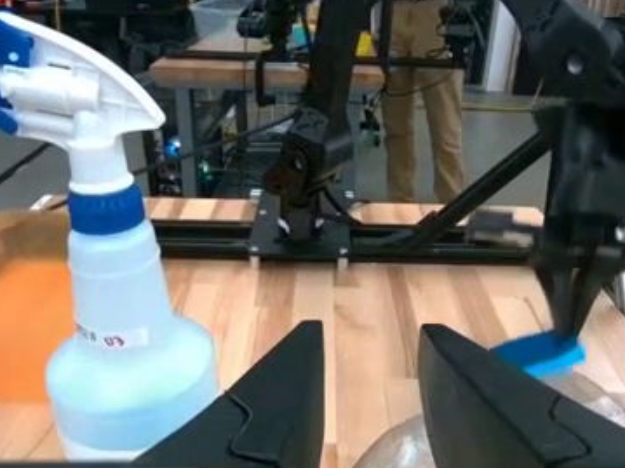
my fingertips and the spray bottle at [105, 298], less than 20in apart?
Yes.
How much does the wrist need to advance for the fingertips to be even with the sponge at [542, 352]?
Roughly 29.2cm ahead of the tips.
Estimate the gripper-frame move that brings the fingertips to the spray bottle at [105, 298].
The gripper should go 11.1cm left, 5.2cm down and 13.8cm forward.
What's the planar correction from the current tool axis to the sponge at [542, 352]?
To center the sponge at [542, 352] on the tool axis, the gripper moves 15.8cm right and 16.8cm down.
